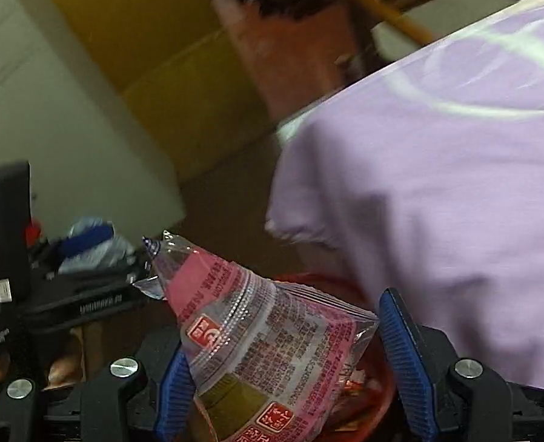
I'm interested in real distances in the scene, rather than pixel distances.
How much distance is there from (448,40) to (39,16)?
1150mm

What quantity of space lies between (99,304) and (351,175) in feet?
0.560

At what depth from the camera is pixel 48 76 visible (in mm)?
890

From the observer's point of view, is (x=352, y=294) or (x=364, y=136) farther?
(x=352, y=294)

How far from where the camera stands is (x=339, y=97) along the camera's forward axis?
0.241 m

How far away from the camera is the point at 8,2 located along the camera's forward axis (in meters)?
0.694

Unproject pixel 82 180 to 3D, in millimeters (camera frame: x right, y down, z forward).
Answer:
(-645, -129, 1148)

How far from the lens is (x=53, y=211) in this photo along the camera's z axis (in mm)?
1160

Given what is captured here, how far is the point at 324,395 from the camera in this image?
0.356 ft

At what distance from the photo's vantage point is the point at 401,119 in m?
0.207

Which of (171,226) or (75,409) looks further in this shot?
(171,226)

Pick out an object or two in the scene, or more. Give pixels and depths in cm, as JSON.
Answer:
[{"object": "basket", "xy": [375, 413], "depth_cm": 29.5}]

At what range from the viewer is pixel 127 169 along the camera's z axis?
120.2 centimetres

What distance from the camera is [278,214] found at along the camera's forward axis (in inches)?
11.93

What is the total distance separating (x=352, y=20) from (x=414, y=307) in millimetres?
712

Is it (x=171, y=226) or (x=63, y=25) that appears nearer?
(x=63, y=25)

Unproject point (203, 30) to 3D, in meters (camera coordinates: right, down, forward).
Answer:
(-0.285, -0.757, 1.341)

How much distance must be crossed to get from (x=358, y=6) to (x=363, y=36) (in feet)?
0.259
